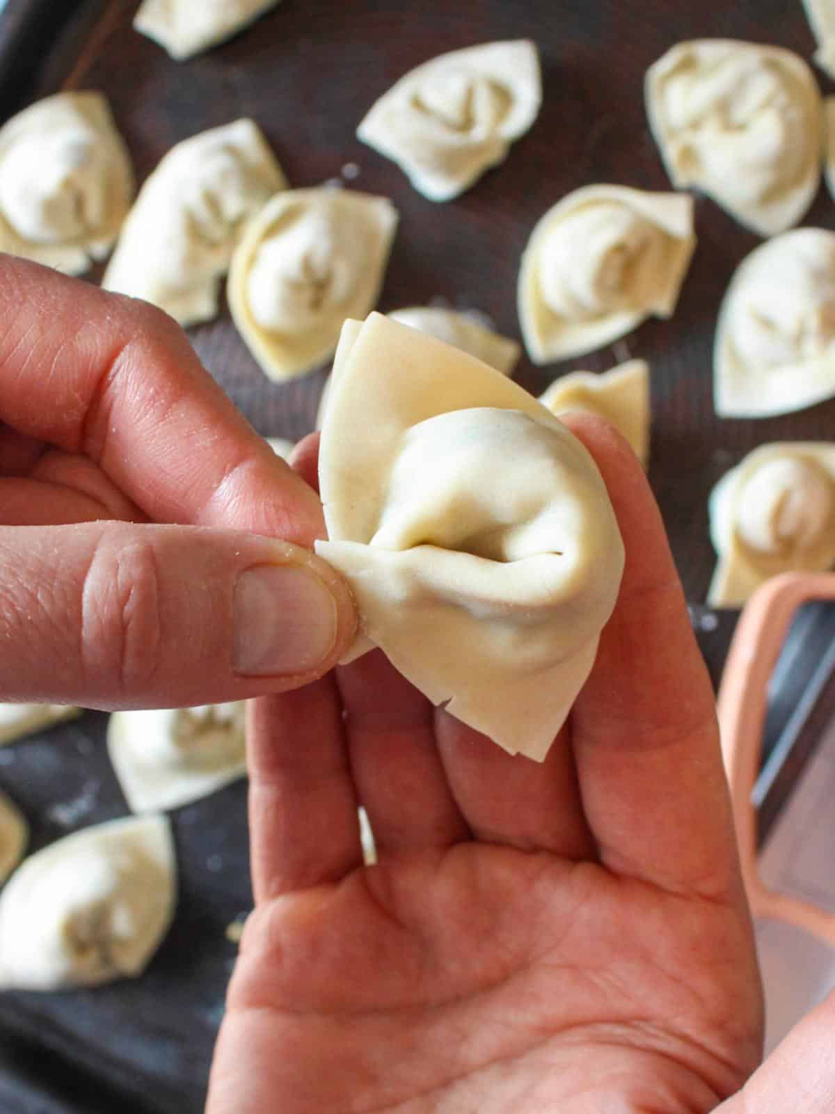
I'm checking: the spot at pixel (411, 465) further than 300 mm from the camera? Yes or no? no
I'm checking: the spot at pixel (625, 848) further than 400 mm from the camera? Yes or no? no
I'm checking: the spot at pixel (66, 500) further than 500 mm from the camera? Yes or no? no
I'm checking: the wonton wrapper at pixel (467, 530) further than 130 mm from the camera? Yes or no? yes
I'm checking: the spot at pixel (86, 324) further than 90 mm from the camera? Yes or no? yes
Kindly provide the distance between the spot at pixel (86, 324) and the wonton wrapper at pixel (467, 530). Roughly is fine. 6 cm
